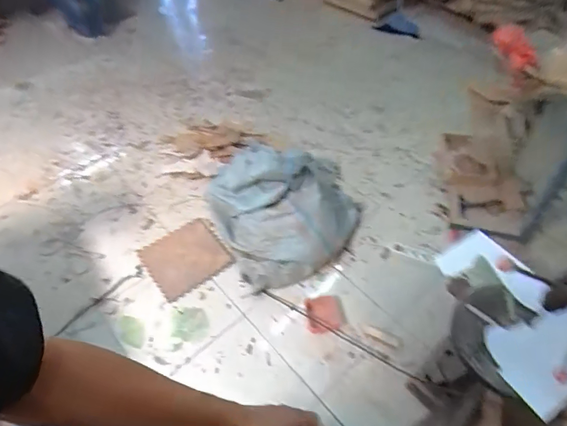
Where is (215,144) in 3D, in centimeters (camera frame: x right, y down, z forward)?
(-34.6, -34.7, 194.6)

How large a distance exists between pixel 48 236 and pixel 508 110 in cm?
192.7

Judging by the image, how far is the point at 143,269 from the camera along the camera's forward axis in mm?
1542

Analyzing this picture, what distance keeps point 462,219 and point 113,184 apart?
1621 mm

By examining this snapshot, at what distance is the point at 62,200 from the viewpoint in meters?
1.728

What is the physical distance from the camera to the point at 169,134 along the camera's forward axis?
2.003m

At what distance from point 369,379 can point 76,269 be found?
1.196 metres

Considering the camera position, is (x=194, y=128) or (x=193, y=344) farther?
(x=194, y=128)

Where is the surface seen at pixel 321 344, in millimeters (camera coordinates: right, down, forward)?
(134, 466, 1357)

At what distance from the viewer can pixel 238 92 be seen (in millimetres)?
2155

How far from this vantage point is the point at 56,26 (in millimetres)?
2221

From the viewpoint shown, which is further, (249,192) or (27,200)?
(27,200)

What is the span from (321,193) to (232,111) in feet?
2.655

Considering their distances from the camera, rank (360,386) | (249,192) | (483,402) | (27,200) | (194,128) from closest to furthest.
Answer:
1. (483,402)
2. (360,386)
3. (249,192)
4. (27,200)
5. (194,128)

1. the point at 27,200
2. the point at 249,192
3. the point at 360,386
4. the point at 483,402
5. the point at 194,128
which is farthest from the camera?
the point at 194,128

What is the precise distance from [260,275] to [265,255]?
8.5 cm

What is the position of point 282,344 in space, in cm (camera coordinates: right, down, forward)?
(-0.5, 46.9, 137.0)

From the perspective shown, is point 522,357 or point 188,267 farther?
point 188,267

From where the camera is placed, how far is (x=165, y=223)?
1670 millimetres

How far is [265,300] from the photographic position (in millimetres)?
1466

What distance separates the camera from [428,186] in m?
1.810

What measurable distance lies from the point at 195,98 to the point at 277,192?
3.129 ft

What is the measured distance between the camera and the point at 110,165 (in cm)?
190.5
